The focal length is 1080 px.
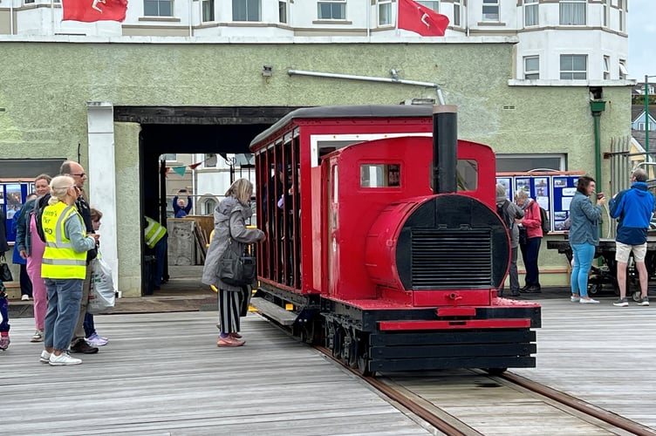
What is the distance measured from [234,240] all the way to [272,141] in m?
1.74

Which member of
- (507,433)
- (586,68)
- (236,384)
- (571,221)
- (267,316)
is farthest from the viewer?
(586,68)

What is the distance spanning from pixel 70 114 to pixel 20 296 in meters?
3.14

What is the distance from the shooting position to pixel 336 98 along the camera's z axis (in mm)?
18250

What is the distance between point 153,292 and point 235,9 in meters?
27.5

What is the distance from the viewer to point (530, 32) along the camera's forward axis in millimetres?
49812

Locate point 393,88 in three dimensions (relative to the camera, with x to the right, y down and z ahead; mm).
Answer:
(1122, -2207, 18422)

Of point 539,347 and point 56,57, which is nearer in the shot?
point 539,347

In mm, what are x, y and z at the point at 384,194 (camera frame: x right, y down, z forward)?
(506, -208, 9719)

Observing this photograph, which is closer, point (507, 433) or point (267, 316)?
point (507, 433)

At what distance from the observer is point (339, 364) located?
9.96 m

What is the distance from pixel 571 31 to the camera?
49.7m

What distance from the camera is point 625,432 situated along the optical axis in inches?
267

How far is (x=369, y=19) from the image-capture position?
4669 centimetres

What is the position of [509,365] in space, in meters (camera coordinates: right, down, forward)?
(1.44, 1.18, 8.62)

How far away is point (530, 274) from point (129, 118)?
7130mm

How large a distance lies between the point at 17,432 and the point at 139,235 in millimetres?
11058

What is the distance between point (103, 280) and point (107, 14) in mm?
9294

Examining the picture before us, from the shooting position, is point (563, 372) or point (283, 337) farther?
point (283, 337)

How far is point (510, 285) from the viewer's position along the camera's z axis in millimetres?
16984

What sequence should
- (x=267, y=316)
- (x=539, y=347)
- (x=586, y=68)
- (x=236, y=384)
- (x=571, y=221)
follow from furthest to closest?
(x=586, y=68) → (x=571, y=221) → (x=267, y=316) → (x=539, y=347) → (x=236, y=384)

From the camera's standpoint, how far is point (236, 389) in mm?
8688

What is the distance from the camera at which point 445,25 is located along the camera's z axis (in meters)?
21.6
